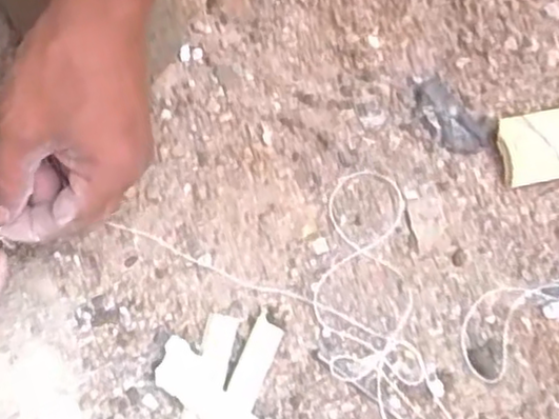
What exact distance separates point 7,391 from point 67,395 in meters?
0.033

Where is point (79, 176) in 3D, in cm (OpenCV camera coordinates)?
(-9.0, -1.5, 32.3)

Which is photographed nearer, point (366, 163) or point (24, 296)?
point (24, 296)

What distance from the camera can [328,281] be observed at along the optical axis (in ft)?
1.487

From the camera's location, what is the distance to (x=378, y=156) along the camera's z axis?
0.475 meters

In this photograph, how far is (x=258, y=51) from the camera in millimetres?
485

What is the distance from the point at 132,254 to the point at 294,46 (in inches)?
6.95

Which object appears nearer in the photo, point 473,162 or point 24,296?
point 24,296

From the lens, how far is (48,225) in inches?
13.48

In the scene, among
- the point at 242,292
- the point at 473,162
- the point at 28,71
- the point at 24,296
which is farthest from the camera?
the point at 473,162

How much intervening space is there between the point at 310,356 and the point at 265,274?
0.052m

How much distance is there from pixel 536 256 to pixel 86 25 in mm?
310

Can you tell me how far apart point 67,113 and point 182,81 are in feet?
0.521

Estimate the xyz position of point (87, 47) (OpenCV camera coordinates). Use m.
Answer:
(-0.083, -0.071, 0.310)

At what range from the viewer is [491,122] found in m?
0.497

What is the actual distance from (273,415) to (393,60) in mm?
240

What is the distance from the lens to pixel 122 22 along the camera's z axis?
1.032 feet

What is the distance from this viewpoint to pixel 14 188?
0.327 metres

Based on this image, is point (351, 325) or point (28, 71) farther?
point (351, 325)

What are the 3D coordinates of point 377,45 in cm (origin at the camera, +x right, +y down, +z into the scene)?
(6.1, -10.7, 49.7)

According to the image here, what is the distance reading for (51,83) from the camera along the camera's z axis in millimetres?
309

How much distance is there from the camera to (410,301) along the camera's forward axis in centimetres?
45.9

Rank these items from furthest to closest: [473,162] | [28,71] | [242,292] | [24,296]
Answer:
1. [473,162]
2. [242,292]
3. [24,296]
4. [28,71]
